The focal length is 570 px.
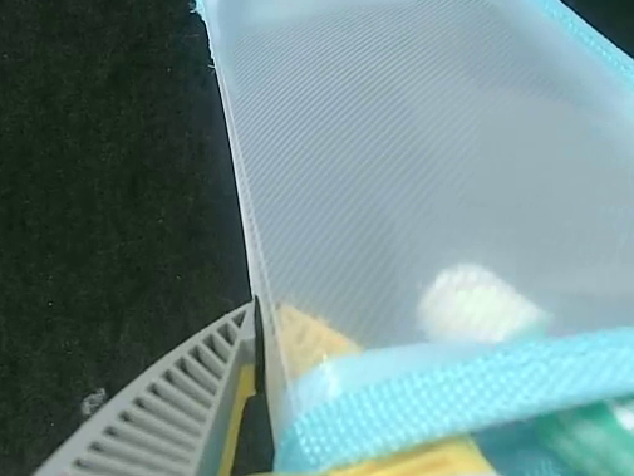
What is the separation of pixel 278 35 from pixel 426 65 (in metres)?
0.075

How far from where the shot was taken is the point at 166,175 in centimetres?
29.9

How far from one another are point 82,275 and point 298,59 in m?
0.152

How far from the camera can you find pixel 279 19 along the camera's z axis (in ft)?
0.935

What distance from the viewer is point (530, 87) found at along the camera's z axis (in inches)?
9.66

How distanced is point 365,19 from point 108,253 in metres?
0.174

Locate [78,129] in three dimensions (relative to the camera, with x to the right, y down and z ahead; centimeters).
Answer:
(-12.4, -5.6, 30.2)

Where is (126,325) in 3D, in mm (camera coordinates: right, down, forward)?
(-95, 44, 287)

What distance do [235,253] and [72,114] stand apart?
113 mm

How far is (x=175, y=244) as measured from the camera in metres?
0.293

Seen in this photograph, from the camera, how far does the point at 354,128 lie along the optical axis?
0.235 m

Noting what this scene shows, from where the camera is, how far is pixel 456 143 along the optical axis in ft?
0.749

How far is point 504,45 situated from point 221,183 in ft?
0.501

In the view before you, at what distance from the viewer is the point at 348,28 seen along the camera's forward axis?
0.279 meters

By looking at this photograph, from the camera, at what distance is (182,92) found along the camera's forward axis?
12.07 inches

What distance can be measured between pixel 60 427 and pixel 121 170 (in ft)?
0.429

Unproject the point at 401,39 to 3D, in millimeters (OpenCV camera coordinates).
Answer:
(40, -94, 271)

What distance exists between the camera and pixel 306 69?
0.263m
